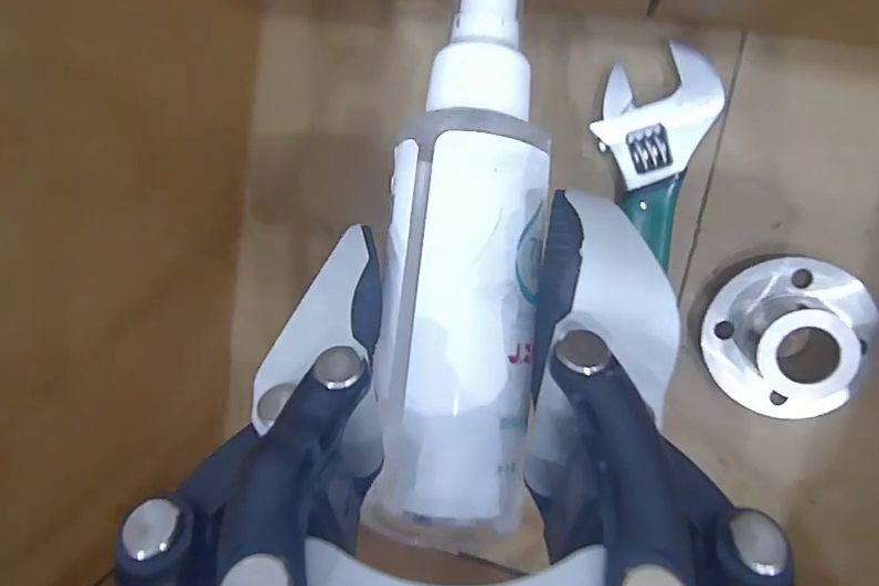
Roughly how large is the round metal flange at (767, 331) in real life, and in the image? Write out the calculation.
True size ≈ 5.6 cm
Endpoints: (704, 314), (870, 359)
Size in pixels = √((870 - 704)² + (359 - 314)²) = 172 px
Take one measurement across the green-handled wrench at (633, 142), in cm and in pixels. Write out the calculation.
True size ≈ 3.4 cm
Endpoints: (591, 128), (687, 161)
Size in pixels = √((687 - 591)² + (161 - 128)²) = 102 px
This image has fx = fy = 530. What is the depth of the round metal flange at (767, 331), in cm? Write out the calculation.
Distance from the camera = focal length × true size / size in pixels = 530 × 5.6 / 172 = 17.3 cm
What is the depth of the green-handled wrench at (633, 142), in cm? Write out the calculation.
Distance from the camera = focal length × true size / size in pixels = 530 × 3.4 / 102 = 17.7 cm
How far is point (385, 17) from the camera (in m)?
0.199
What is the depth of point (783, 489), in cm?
18.4
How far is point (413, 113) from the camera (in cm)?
20.1
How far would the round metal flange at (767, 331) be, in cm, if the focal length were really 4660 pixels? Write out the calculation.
Distance from the camera = focal length × true size / size in pixels = 4660 × 5.6 / 172 = 151.7 cm
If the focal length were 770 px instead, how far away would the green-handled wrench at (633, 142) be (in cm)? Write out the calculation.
Distance from the camera = focal length × true size / size in pixels = 770 × 3.4 / 102 = 25.7 cm
